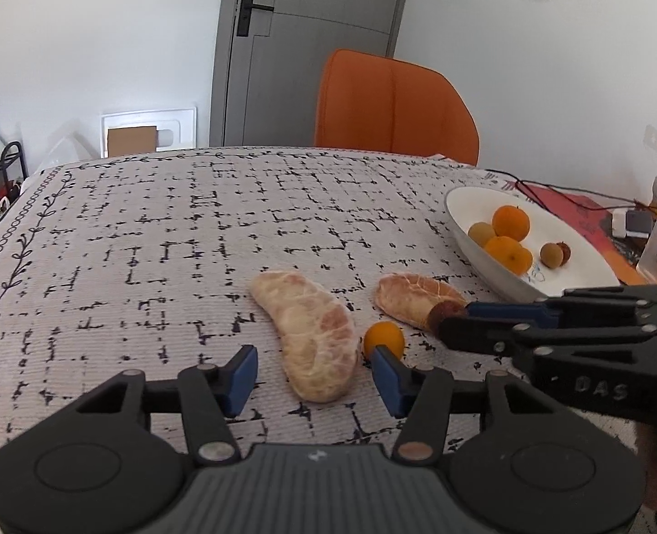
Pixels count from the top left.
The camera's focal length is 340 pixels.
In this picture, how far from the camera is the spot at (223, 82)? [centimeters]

Around 133.5 cm.

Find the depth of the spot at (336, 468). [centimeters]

Around 5.3 cm.

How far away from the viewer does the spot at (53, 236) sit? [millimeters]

Around 212 mm.

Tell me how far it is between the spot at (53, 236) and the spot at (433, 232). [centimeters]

Around 34.3 cm.

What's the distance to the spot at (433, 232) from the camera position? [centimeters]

Around 31.5 cm.

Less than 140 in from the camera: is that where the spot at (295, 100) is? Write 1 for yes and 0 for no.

1

